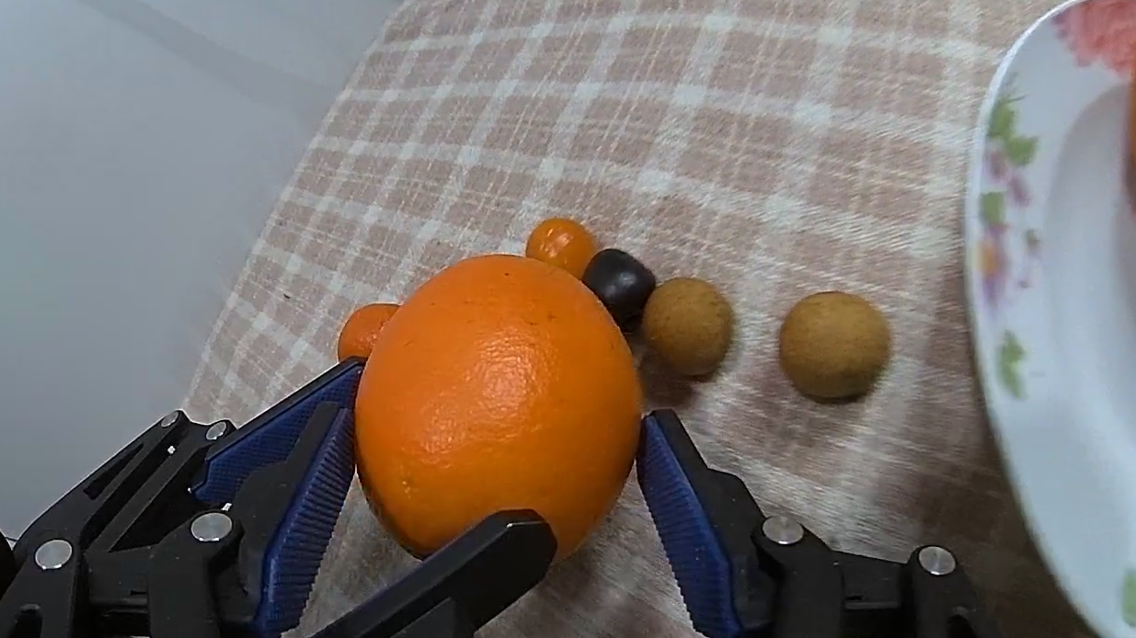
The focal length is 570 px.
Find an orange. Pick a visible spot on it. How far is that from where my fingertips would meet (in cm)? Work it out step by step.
Where the fingertips would meet: at (495, 428), depth: about 12.9 cm
Orange: at (499, 391), depth: about 9.8 cm
Forward = object depth - fingertip depth = 9.8 - 12.9 = -3.1 cm
Right of the fingertips: about 0.0 cm
Down from the fingertips: about -1.6 cm
Distance = sqrt(forward^2 + right^2 + down^2) = sqrt((-3.1)^2 + 0.0^2 + (-1.6)^2) = 3.5 cm
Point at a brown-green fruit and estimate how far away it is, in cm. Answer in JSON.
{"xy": [836, 336], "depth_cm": 11.3}
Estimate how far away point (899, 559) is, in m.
0.098
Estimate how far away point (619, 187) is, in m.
0.196
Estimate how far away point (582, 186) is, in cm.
20.7
